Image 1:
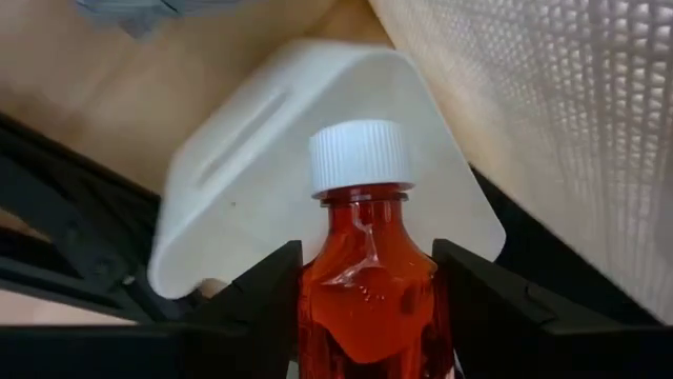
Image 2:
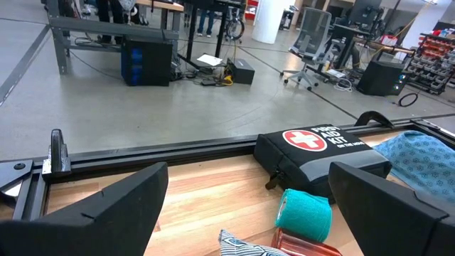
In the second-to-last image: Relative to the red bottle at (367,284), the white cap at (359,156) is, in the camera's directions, 0.2 centimetres to the left, 3.1 centimetres up and 0.7 centimetres forward.
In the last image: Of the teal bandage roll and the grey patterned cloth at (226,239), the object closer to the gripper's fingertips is the grey patterned cloth.
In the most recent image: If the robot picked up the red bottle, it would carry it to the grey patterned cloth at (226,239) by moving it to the left in the frame.
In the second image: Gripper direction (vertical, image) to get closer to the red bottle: down.
